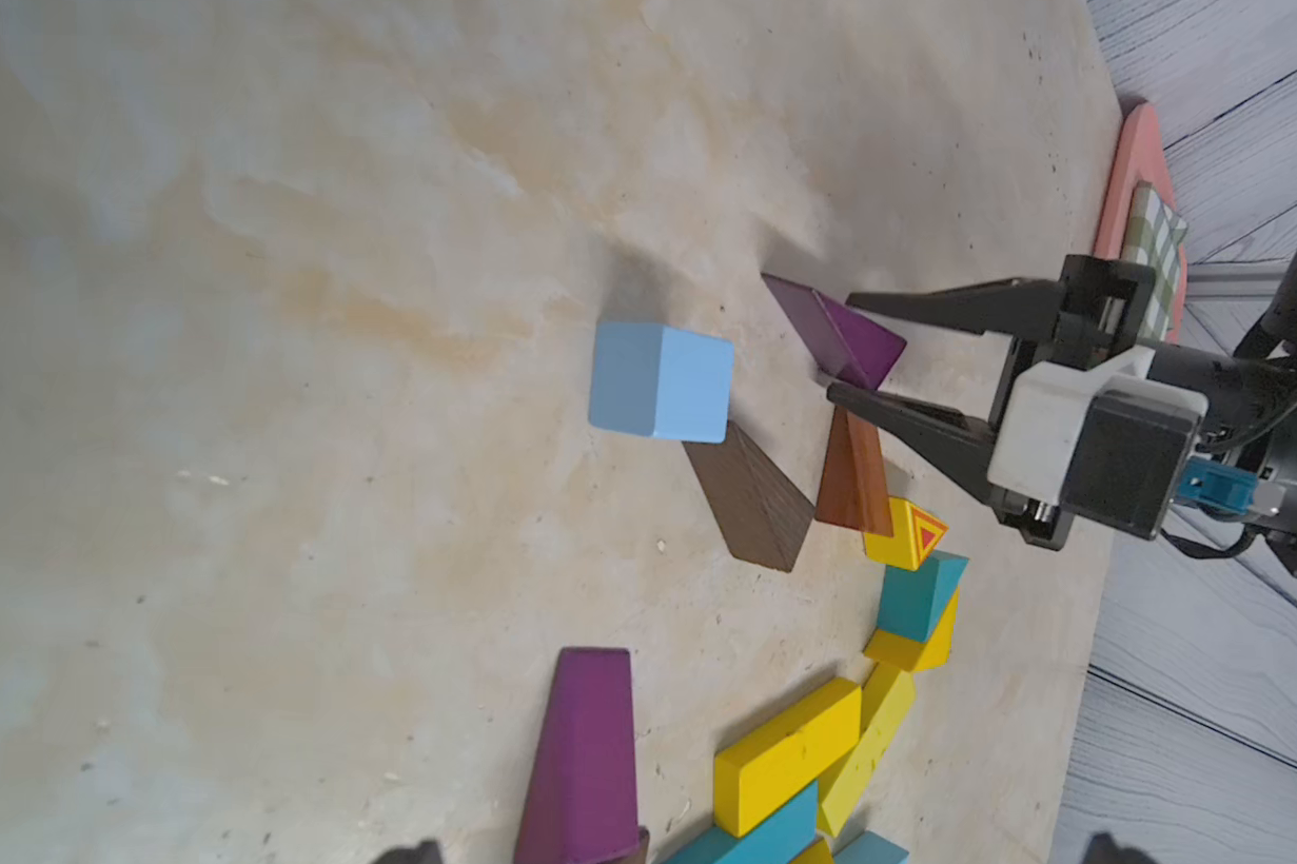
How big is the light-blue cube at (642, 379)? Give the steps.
Physical span ≈ 4.2 cm
Edges: (592, 374), (730, 389)
Span in pixels = √((730 - 592)² + (389 - 374)²) = 139 px
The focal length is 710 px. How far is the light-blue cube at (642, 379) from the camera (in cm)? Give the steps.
Depth = focal length × physical span / span in pixels = 710 × 4.2 / 139 = 21.5 cm
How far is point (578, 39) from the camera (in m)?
0.196
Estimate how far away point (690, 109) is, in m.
0.231
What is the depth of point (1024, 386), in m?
0.191
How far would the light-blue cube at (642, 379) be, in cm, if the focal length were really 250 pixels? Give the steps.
Depth = focal length × physical span / span in pixels = 250 × 4.2 / 139 = 7.6 cm
